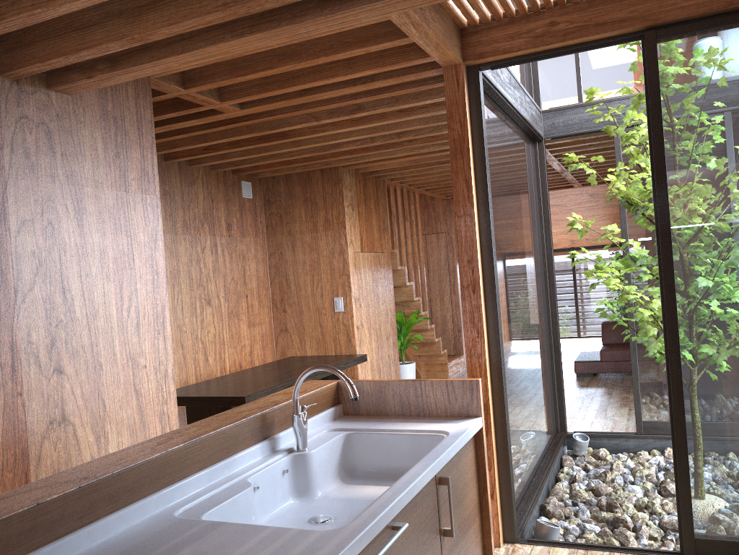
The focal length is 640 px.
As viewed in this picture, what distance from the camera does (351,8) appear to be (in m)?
1.86

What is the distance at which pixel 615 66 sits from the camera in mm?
4720

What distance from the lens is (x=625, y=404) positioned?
578cm

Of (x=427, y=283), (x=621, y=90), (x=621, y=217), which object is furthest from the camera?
(x=427, y=283)

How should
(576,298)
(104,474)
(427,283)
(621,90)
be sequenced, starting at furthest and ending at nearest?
(576,298) → (427,283) → (621,90) → (104,474)

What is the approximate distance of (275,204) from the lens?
5.85 meters

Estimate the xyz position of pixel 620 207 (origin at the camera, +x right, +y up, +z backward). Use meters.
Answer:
(1.77, 0.55, -4.73)

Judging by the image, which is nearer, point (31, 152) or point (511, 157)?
point (31, 152)

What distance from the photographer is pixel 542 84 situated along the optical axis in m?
4.93

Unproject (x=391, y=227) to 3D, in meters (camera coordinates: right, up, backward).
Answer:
(0.16, 0.74, -8.81)

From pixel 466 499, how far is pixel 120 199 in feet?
5.87

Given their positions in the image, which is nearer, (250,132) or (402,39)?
(402,39)

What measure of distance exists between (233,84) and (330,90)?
0.51 meters

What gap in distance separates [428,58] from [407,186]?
4.17 m

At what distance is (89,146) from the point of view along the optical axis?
2.49 meters

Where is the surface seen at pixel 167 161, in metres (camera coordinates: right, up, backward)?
(-1.57, 0.88, -4.71)

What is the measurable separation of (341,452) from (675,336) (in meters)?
1.52

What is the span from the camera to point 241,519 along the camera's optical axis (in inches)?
65.1

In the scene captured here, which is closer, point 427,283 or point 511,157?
point 511,157

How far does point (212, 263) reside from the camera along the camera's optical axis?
5153 mm

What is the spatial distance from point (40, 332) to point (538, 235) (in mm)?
3514

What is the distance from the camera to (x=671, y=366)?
2.73 metres

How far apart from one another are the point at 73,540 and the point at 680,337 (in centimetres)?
240
